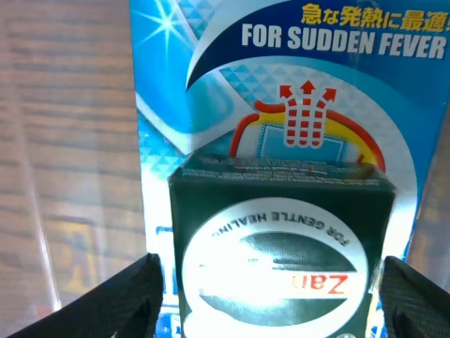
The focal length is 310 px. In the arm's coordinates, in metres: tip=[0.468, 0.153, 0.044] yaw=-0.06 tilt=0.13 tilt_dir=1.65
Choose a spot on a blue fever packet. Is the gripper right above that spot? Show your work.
Blue fever packet: at (302, 85)
Where the gripper would land: (270, 279)
Offset right in the picture ≈ 0.010 m
Offset up in the picture ≈ 0.058 m
Picture right, in the arm's axes = (cos(yaw), sin(yaw)) = (cos(-0.06), sin(-0.06)) = (0.998, -0.060)
Picture up, in the arm's axes = (-sin(yaw), cos(yaw)) = (0.060, 0.998)
Move = offset right × picture right + offset up × picture up = 0.010 × (0.998, -0.060) + 0.058 × (0.060, 0.998) = (0.013, 0.057) m
Target = tip + move = (0.468, 0.153) + (0.013, 0.057) = (0.481, 0.210) m
Length of the move = √(0.013² + 0.057²) = 0.058 m
Lined up (within 0.02 m)? 0.058 ≥ 0.02, so no
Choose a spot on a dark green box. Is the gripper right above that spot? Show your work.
Dark green box: at (283, 225)
Where the gripper would land: (270, 279)
Offset right in the picture ≈ 0.004 m
Offset up in the picture ≈ 0.021 m
Picture right, in the arm's axes = (cos(yaw), sin(yaw)) = (cos(-0.06), sin(-0.06)) = (0.998, -0.060)
Picture up, in the arm's axes = (-sin(yaw), cos(yaw)) = (0.060, 0.998)
Move = offset right × picture right + offset up × picture up = 0.004 × (0.998, -0.060) + 0.021 × (0.060, 0.998) = (0.005, 0.021) m
Target = tip + move = (0.468, 0.153) + (0.005, 0.021) = (0.473, 0.174) m
Length of the move = √(0.005² + 0.021²) = 0.022 m
Lined up (within 0.02 m)? 0.022 ≥ 0.02, so no
